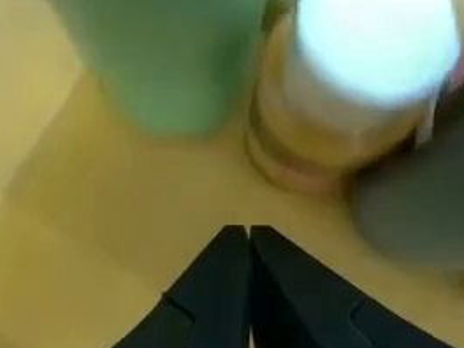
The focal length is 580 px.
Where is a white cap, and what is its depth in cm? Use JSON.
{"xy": [378, 46], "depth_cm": 8.5}
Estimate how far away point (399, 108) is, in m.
0.088
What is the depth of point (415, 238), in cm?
13.7
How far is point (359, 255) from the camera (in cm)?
17.8
